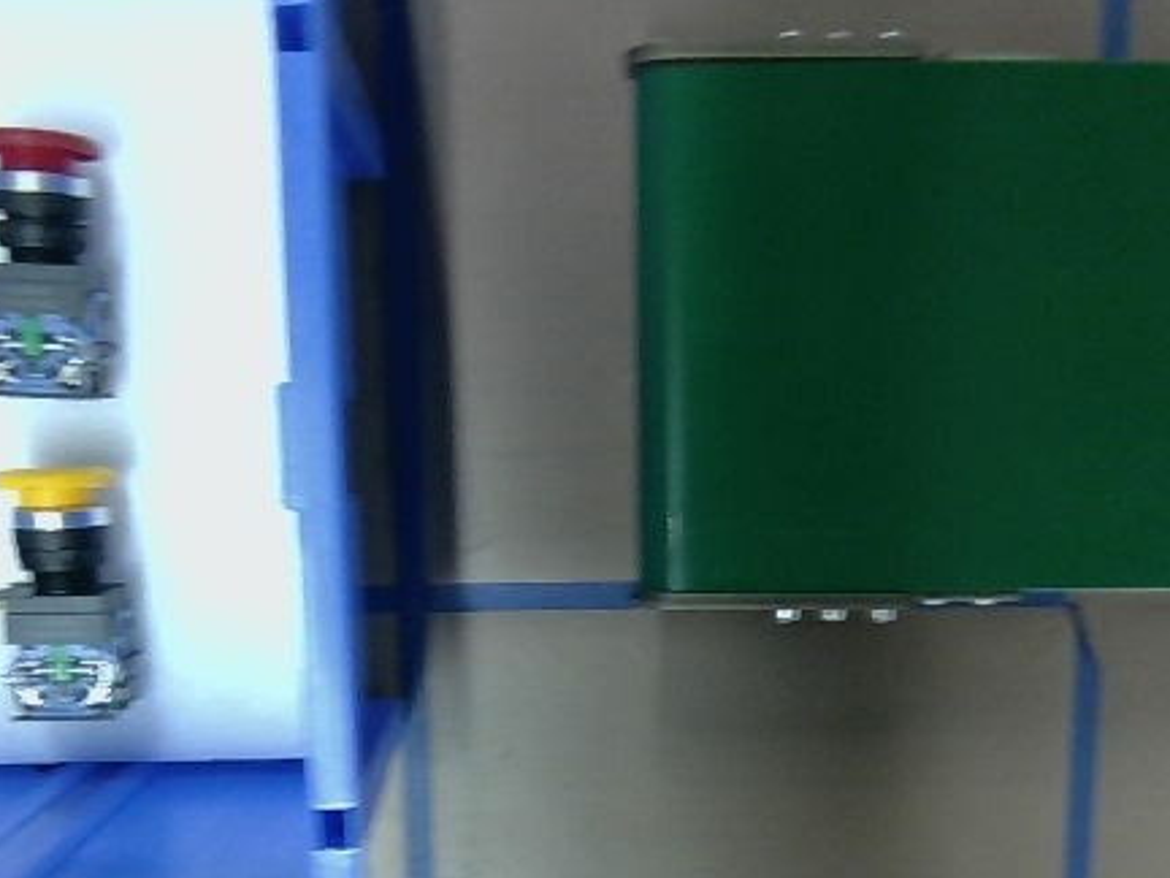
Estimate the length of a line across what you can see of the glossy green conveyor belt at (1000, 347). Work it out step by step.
Actual size ≈ 15.1 cm
Edge pixels: (1000, 63), (1000, 592)
Size in pixels = 592 - 63 = 529 px
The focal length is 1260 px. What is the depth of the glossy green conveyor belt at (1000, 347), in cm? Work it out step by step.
Depth = focal length * actual size / size in pixels = 1260 * 15.1 / 529 = 36.0 cm
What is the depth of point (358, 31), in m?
0.418
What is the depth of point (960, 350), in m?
0.368
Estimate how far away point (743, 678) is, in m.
0.451
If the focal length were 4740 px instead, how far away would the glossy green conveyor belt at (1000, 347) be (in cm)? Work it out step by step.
Depth = focal length * actual size / size in pixels = 4740 * 15.1 / 529 = 135.3 cm
